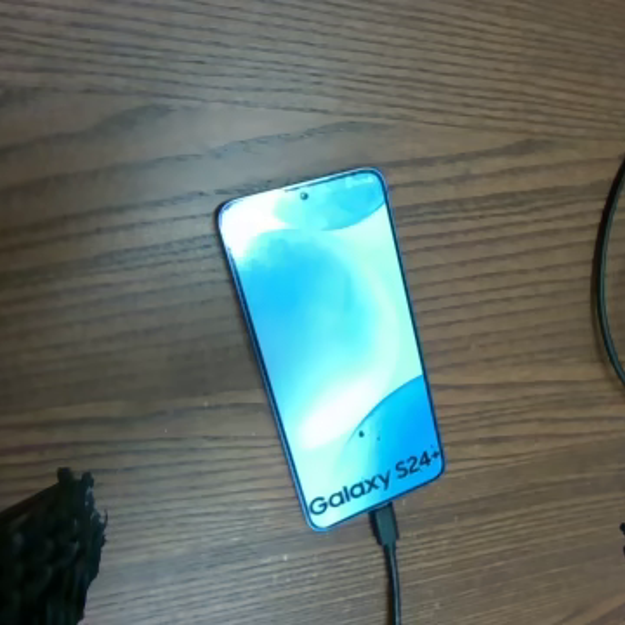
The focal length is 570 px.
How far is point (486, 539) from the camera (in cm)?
31.7
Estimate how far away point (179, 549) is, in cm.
25.0
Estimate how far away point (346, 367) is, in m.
0.258
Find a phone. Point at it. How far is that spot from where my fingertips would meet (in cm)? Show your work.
Where the fingertips would meet: pixel (363, 513), depth ≈ 9.5 cm
Phone: pixel (308, 231), depth ≈ 24.1 cm
Ahead = object depth - fingertip depth = 24.1 - 9.5 = 14.6 cm
Right of the fingertips ≈ -2.5 cm
Down from the fingertips ≈ -6.9 cm
Total distance = √(ahead² + right² + down²) = √(14.6² + (-2.5)² + (-6.9)²) = 16.3 cm
